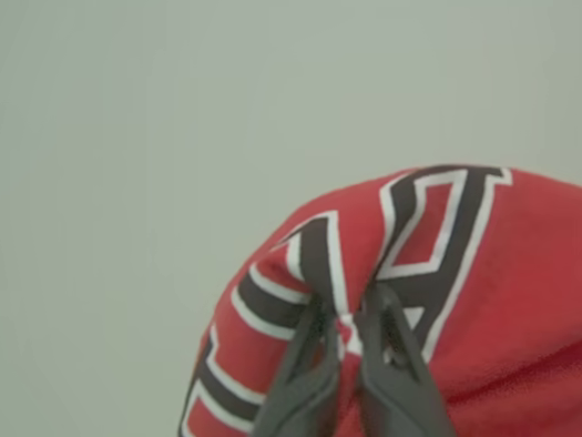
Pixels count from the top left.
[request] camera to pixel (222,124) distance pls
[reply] It's 44.0cm away.
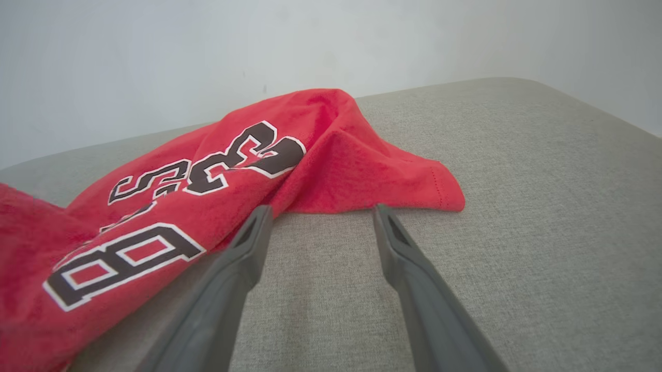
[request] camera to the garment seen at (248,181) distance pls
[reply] It's 15.9cm away.
